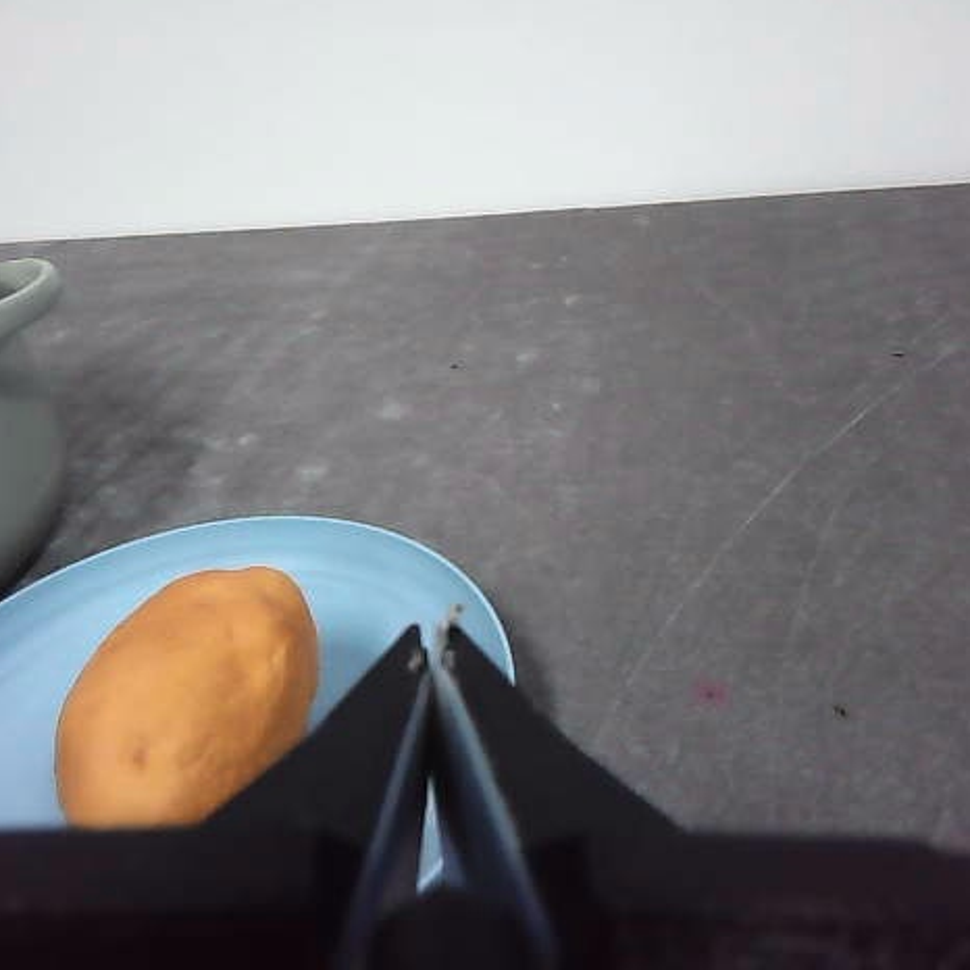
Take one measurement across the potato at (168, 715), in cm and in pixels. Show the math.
Actual size ~ 8.3 cm
Opposite edges: (60, 806), (305, 602)
Size in the image = sqrt((305 - 60)**2 + (806 - 602)**2) = 319 px
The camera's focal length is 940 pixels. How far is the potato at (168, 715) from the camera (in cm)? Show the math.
Depth = focal length * actual size / size in the image = 940 * 8.3 / 319 = 24.5 cm
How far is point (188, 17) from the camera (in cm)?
72.4
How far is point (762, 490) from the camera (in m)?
0.38
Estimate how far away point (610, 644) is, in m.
0.32
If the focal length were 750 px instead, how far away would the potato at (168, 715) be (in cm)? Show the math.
Depth = focal length * actual size / size in the image = 750 * 8.3 / 319 = 19.5 cm
